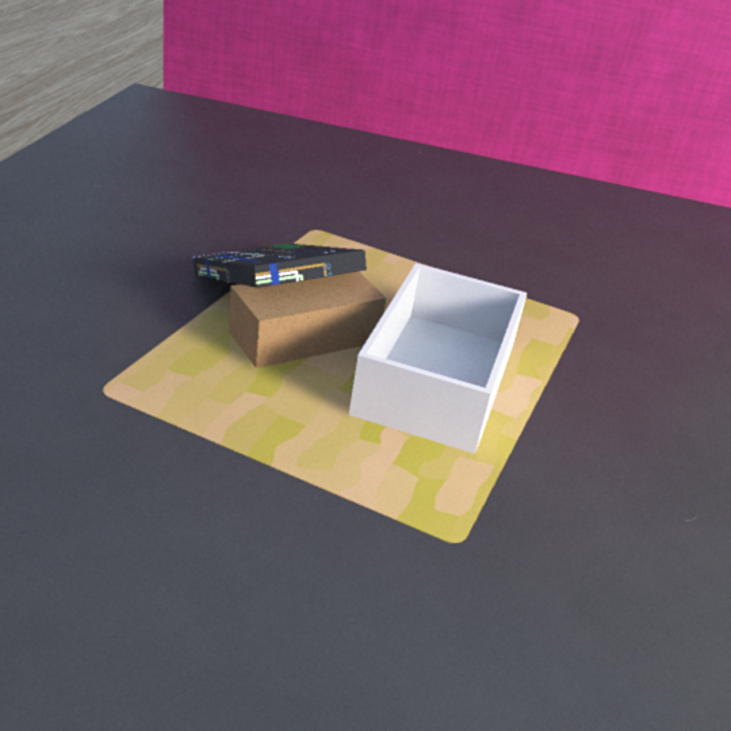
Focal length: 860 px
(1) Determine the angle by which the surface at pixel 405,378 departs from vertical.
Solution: about 0 deg
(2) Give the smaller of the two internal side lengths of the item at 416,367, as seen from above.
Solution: about 6.7 cm
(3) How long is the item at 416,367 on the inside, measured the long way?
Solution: about 11.4 cm
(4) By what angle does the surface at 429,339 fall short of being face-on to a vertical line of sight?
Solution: about 0 deg
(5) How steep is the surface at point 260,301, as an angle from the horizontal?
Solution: about 0 deg
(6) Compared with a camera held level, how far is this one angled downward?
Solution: about 34 deg
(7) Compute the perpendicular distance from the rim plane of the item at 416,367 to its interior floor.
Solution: about 3.8 cm
